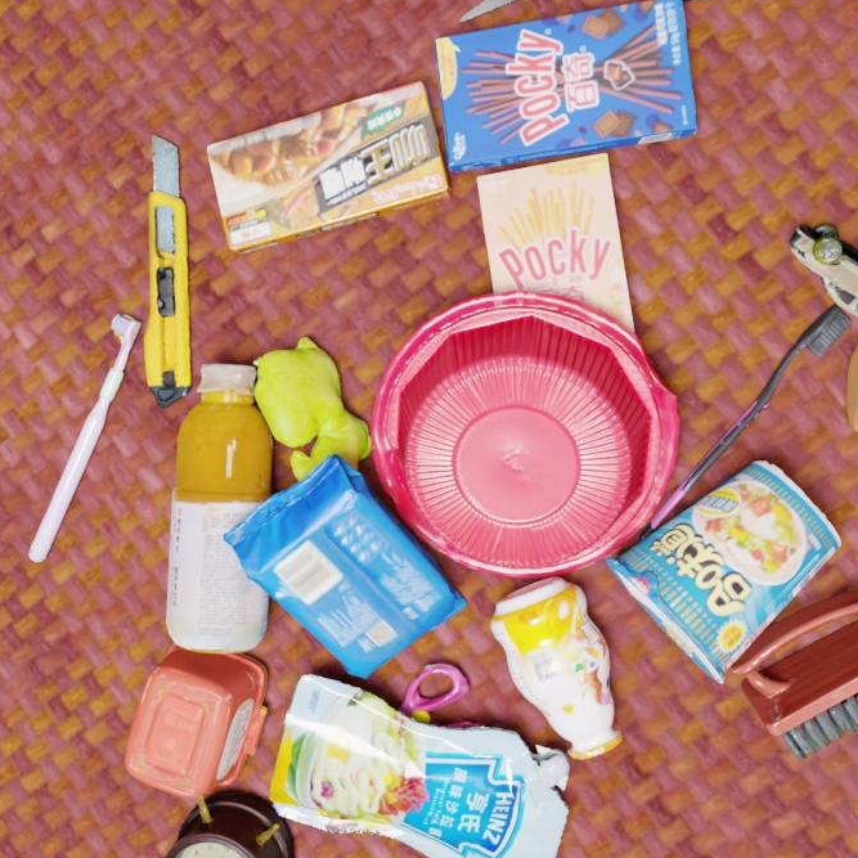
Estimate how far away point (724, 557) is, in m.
0.661
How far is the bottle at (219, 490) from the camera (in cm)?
78.8
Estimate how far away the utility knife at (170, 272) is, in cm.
82.3
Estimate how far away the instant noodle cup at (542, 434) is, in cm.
72.7
